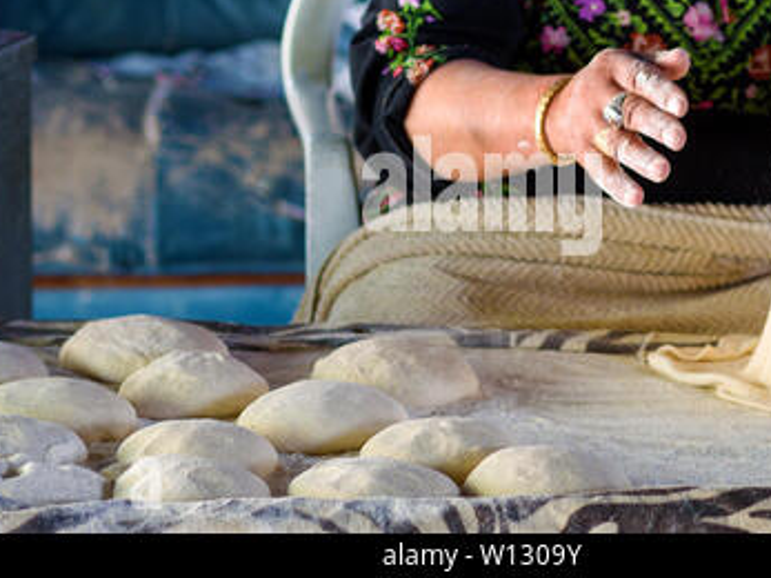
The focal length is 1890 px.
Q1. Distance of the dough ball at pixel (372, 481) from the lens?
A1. 132 cm

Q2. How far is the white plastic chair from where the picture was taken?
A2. 235 cm

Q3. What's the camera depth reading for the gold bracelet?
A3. 174 cm

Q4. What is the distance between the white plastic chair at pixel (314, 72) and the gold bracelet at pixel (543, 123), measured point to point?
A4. 67 cm

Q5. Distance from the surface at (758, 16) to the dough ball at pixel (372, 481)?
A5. 90 cm

